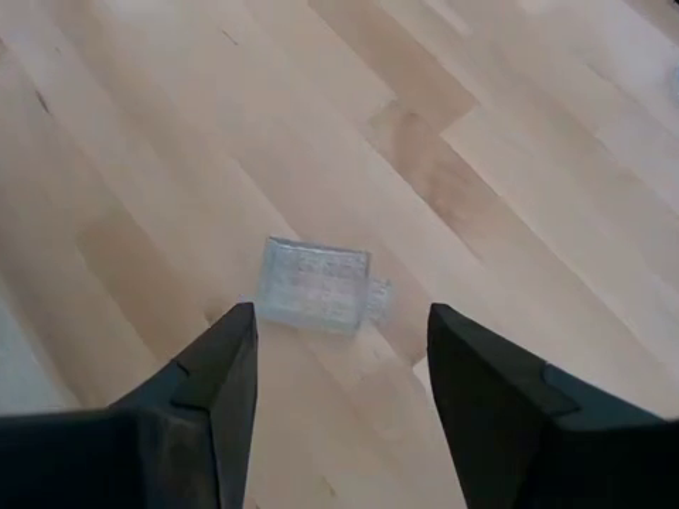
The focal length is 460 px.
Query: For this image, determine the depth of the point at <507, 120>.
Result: Roughly 15.2 inches from the viewpoint.
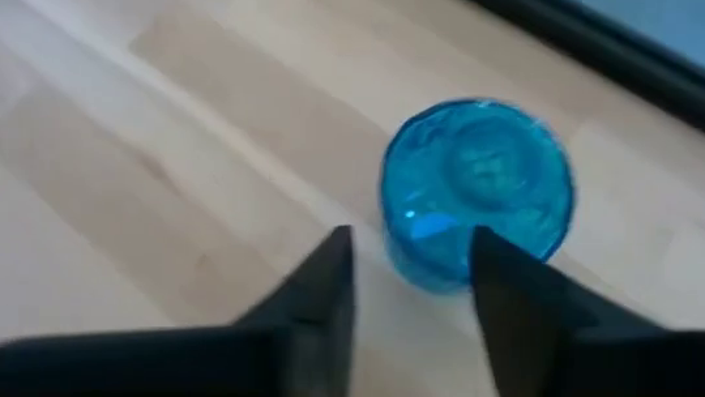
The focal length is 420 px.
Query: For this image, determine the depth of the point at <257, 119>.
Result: Roughly 9.6 inches from the viewpoint.
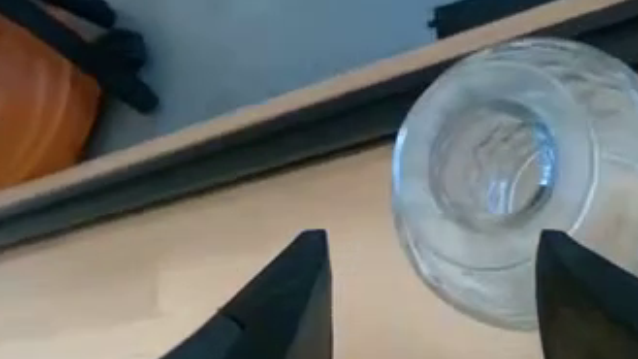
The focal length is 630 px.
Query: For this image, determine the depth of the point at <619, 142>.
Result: Roughly 5.2 inches from the viewpoint.
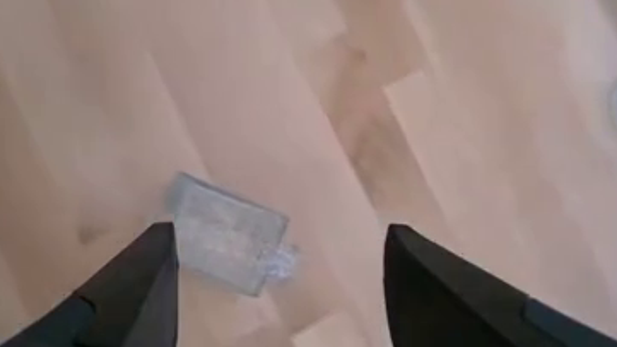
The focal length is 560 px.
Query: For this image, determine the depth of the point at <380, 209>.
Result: Roughly 16.0 inches from the viewpoint.
